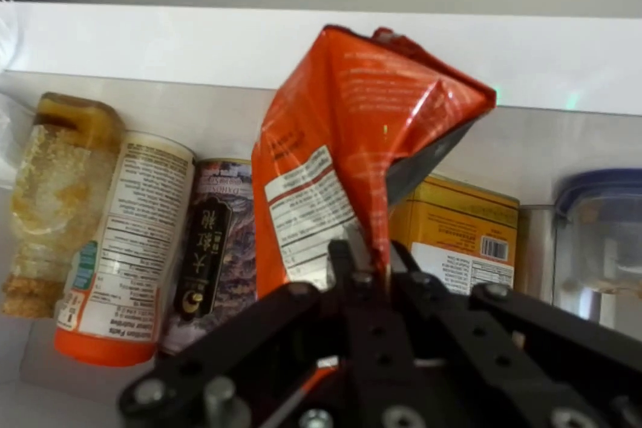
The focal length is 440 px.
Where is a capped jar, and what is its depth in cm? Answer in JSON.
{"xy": [129, 240], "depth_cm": 27.7}
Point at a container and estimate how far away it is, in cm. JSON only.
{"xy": [616, 234], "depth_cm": 23.0}
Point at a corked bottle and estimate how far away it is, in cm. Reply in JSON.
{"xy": [58, 197], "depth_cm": 24.2}
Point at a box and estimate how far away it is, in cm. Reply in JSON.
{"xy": [461, 234], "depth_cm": 25.5}
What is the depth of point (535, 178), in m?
0.240
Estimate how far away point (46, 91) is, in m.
0.243
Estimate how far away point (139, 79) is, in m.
0.216
